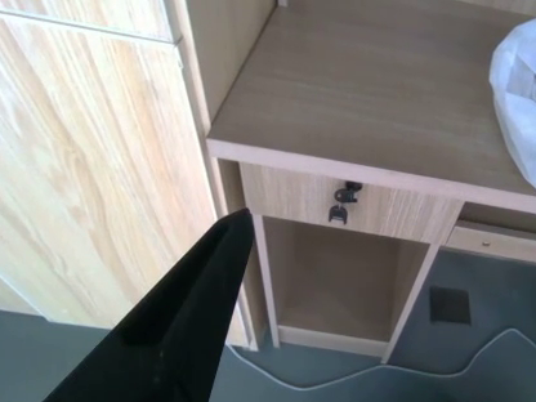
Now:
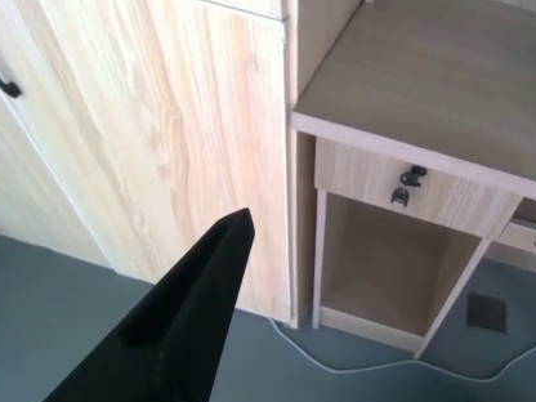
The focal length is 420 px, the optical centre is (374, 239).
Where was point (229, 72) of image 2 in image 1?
[127, 103]
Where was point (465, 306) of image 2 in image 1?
[427, 301]
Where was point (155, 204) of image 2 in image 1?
[75, 247]
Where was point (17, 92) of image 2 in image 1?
out of view
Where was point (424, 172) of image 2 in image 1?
[359, 186]
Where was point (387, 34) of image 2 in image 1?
[305, 39]
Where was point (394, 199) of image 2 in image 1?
[332, 216]
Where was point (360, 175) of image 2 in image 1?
[293, 196]
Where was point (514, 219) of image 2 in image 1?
[459, 222]
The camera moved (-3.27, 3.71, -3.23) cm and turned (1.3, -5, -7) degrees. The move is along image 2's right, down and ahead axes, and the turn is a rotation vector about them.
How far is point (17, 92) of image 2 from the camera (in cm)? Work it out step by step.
Match in image 1: out of view, so can't triangulate
Depth ~ 61.2 cm
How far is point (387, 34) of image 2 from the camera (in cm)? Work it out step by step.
Match in image 1: (305, 39)
Lens distortion: small
Without the rotation = (305, 39) rotated by (-1.3, 5, 7) degrees = (366, 48)
Disparity in x = 366 - 387 = -21 px
Pixels from centre = 366 - 374 = -8 px
Depth = (focal length * move right - pixels from centre * move ahead) / disparity = (420 * (-3.27) - (-8) * (-3.23)) / (-21) = (-1373.4 - 25.84) / (-21) = -1399.24 / (-21) = 66.6 cm
